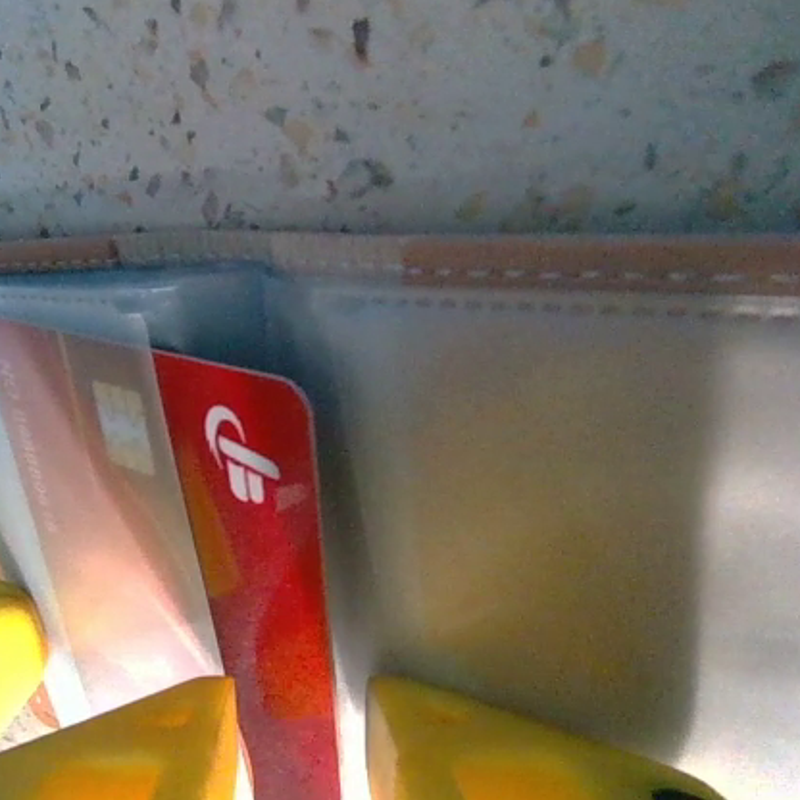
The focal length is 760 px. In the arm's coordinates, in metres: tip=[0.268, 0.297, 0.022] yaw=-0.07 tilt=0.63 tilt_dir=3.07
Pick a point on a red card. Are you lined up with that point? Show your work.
Red card: at (237, 422)
Spot straight below the gripper: (301, 713)
Gap right in the picture ≈ -0.006 m
Gap up in the picture ≈ 0.040 m
Picture right, in the arm's axes = (cos(yaw), sin(yaw)) = (cos(-0.07), sin(-0.07)) = (0.998, -0.070)
Picture up, in the arm's axes = (-sin(yaw), cos(yaw)) = (0.070, 0.998)
Move = gap right · picture right + gap up · picture up = -0.006 · (0.998, -0.070) + 0.040 · (0.070, 0.998) = (-0.003, 0.040) m
Target = tip + move = (0.268, 0.297) + (-0.003, 0.040) = (0.265, 0.337) m
Length of the move = √((-0.003)² + 0.040²) = 0.040 m
Lined up (within 0.02 m)? 0.040 ≥ 0.02, so no
